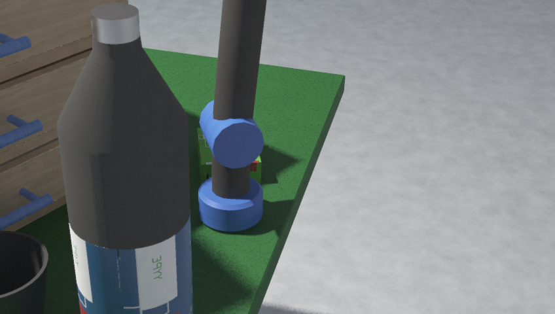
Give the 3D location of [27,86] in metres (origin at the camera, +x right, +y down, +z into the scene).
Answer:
(-0.236, -0.067, 0.728)

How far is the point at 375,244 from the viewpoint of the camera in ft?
6.843

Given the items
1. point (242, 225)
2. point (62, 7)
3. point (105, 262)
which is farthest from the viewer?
point (242, 225)

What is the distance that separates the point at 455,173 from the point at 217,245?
1736 millimetres

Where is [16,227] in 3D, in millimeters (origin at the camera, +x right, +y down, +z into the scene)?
(-270, 73, 794)

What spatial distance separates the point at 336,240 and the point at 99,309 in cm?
156.0

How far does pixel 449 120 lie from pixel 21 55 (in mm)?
2170

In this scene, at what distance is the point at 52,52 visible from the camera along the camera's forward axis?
75.3cm

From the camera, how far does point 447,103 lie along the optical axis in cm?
282.2

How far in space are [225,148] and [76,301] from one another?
0.655 feet

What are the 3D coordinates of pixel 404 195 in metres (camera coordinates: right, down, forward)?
(0.379, 0.116, 2.291)

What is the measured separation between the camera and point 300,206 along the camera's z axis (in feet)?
7.301

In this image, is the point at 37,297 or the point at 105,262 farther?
the point at 37,297

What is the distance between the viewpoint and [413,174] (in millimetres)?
2392

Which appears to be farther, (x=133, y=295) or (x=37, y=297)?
(x=37, y=297)

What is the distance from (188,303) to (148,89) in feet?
0.614

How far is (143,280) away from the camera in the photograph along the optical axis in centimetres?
54.7

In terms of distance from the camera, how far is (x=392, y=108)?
2.770 metres

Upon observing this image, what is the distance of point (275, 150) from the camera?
0.951m

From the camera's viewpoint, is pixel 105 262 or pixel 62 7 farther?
pixel 62 7

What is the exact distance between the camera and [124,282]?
21.48 inches

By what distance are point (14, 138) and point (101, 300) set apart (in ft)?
0.689

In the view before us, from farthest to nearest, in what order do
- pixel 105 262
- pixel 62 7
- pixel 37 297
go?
pixel 62 7 → pixel 37 297 → pixel 105 262
